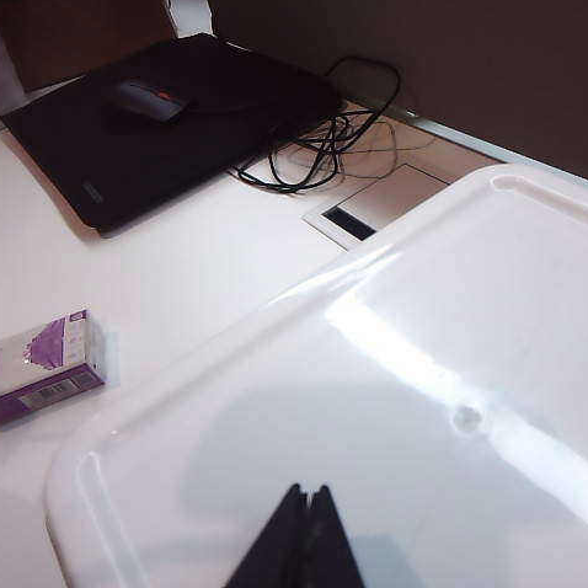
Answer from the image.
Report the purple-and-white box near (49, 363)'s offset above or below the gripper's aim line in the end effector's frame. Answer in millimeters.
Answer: 141 down
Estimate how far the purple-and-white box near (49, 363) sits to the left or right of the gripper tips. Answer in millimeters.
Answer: 192 to the left
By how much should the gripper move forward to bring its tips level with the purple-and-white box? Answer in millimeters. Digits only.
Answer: 211
